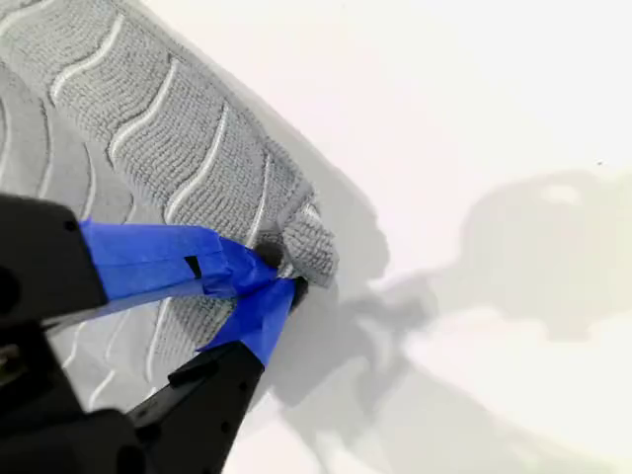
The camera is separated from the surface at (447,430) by 17.2 centimetres.
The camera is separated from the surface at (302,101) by 17.0 centimetres.
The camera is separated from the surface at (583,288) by 14.8 centimetres.
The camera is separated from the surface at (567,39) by 13.5 centimetres.
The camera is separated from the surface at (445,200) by 16.0 centimetres.
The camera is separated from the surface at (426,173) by 16.1 centimetres.
